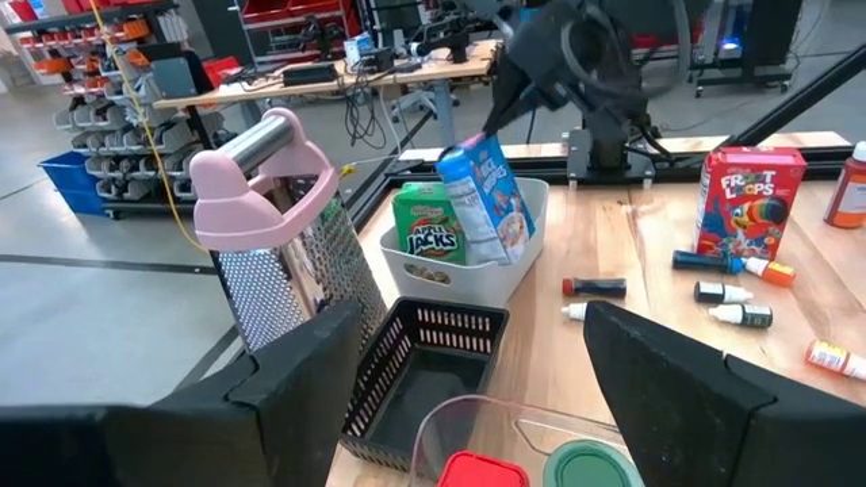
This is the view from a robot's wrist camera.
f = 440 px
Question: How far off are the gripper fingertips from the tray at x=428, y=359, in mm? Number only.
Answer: 335

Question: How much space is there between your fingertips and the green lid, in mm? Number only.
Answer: 151

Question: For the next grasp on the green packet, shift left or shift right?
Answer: left

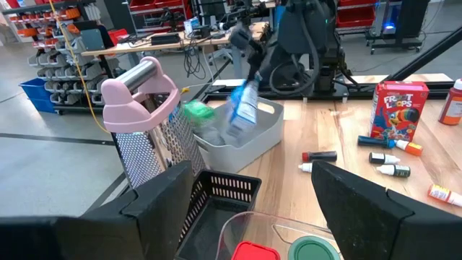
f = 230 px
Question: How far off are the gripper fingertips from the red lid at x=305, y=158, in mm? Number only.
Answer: 387

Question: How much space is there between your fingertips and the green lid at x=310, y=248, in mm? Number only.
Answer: 154

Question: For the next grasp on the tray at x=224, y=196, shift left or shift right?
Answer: left

